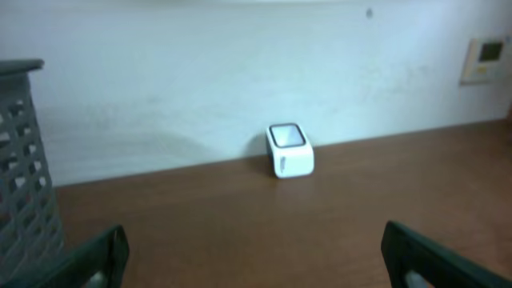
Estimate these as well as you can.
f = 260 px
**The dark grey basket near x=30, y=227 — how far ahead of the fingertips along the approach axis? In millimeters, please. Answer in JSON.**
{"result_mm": 139}

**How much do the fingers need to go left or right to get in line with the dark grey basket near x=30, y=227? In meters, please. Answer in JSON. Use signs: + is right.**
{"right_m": -0.246}

